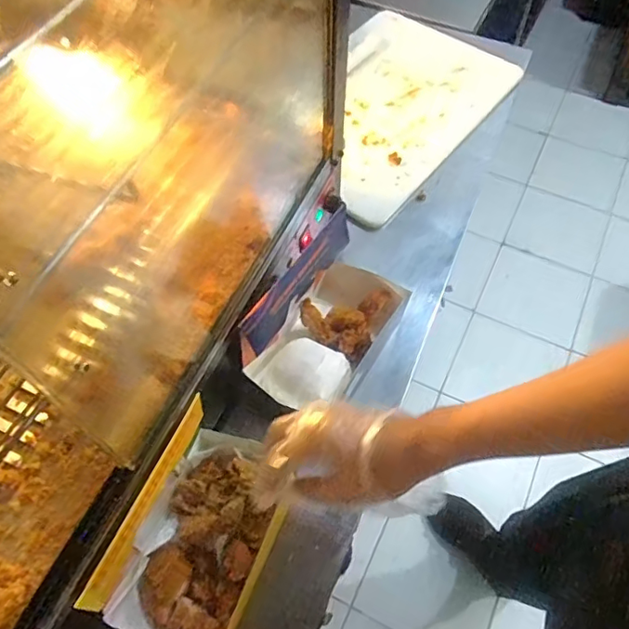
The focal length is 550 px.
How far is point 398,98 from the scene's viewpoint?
0.897 meters

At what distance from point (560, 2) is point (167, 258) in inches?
96.34

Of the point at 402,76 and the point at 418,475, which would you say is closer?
the point at 418,475

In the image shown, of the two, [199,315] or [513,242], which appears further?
[513,242]

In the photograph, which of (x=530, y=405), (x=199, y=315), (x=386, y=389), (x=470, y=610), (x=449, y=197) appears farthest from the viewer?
(x=470, y=610)

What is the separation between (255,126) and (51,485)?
44.1 centimetres

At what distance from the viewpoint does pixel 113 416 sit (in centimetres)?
48.0

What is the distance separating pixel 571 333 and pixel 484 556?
0.805 metres

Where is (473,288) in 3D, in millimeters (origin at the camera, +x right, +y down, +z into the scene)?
(518, -85, 1795)

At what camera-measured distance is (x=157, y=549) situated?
0.530 metres

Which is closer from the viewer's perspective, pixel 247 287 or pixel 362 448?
pixel 362 448

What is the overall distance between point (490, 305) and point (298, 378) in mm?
1350

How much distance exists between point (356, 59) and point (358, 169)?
0.240m

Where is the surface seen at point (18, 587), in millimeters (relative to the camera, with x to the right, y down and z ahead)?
(-220, 203, 415)

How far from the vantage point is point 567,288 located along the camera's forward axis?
1.737 m

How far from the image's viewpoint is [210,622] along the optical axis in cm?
51.2

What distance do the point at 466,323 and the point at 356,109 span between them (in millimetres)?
950

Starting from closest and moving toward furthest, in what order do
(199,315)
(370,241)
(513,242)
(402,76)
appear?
(199,315)
(370,241)
(402,76)
(513,242)

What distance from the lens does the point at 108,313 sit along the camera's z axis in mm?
554

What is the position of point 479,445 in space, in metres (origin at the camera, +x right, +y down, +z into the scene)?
(0.125, 0.099, 0.415)

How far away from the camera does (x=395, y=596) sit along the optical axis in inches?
49.90

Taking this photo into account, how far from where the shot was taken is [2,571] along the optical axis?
0.428 meters

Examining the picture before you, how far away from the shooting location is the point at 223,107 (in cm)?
65.0
